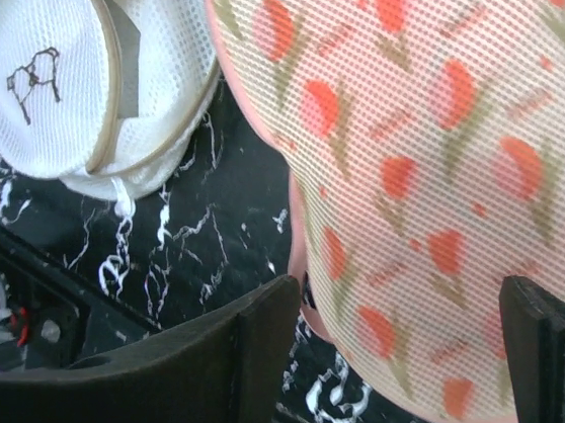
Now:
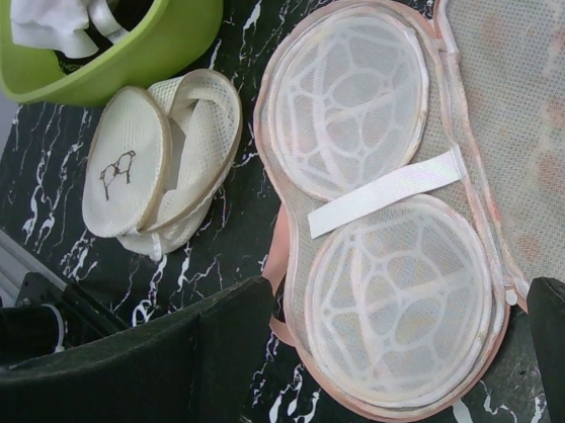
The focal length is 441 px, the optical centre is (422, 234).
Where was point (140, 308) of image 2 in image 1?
[107, 265]
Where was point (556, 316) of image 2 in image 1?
on the gripper
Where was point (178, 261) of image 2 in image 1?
[153, 209]
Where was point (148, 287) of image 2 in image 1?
[114, 240]
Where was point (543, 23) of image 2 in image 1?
out of view
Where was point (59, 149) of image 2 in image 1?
out of view
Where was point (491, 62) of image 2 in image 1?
out of view
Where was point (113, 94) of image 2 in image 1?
out of view
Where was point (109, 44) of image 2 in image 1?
out of view
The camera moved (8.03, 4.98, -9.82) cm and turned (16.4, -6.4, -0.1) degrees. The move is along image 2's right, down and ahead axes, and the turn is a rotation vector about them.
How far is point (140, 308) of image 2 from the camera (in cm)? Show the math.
Same point in image 1: (107, 265)
Lens distortion: small
Without the rotation = (107, 265) rotated by (-16.4, 6.4, 0.1) degrees = (160, 391)
Parallax in y = 391 - 308 = 83 px
Pixels from centre = 391 - 234 = 157 px
Depth = (focal length * move down - pixels from centre * move ahead) / parallax = (441 * 4.98 - 157 * (-9.82)) / 83 = (2196.18 - (-1541.74)) / 83 = 3737.92 / 83 = 45.0 cm
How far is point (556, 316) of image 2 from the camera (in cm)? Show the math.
Same point in image 1: it moves with the camera, so can't triangulate
Depth ~ 12.1 cm
